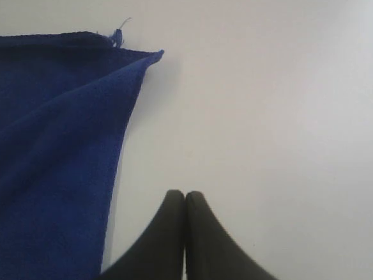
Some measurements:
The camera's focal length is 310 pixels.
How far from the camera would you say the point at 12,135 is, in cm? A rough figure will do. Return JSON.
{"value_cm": 21}

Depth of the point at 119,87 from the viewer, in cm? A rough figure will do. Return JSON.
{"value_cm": 23}

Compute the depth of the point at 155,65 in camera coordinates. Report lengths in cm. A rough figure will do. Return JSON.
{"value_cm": 25}

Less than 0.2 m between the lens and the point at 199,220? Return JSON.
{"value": true}

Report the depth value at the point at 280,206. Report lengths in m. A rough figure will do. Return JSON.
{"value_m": 0.21}

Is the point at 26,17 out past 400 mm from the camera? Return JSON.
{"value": false}

